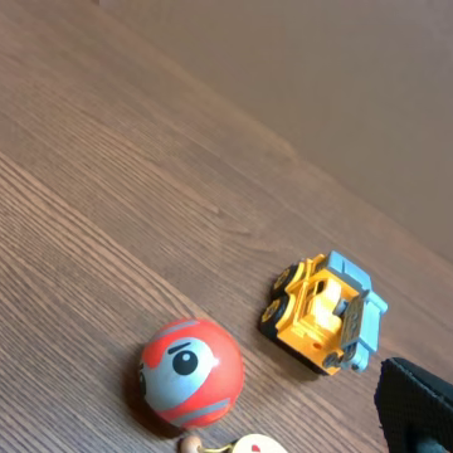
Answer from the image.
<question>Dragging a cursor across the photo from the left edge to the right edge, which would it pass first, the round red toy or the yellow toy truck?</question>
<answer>The round red toy</answer>
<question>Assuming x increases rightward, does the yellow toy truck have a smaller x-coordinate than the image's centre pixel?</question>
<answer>No</answer>
